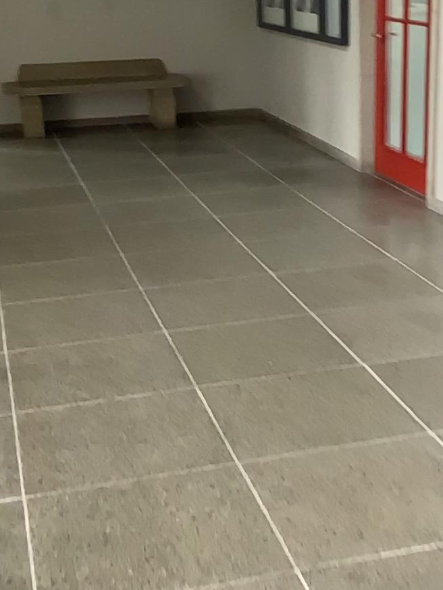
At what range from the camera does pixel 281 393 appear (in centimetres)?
409

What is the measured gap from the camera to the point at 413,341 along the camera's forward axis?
450 centimetres

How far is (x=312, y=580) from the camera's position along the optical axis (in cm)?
287

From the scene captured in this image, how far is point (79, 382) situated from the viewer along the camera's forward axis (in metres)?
4.29

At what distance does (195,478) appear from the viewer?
136 inches
